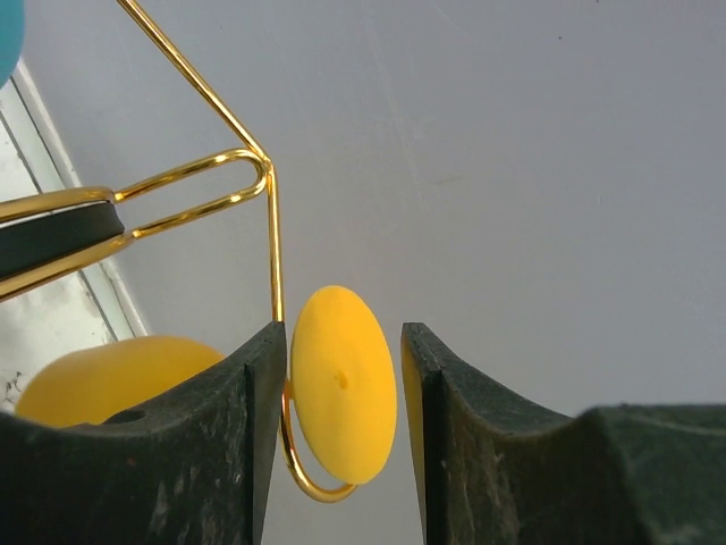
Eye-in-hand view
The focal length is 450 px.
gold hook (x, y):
[272, 250]
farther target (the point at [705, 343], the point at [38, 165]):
point at [38, 165]
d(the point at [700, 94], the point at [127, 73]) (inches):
15.5
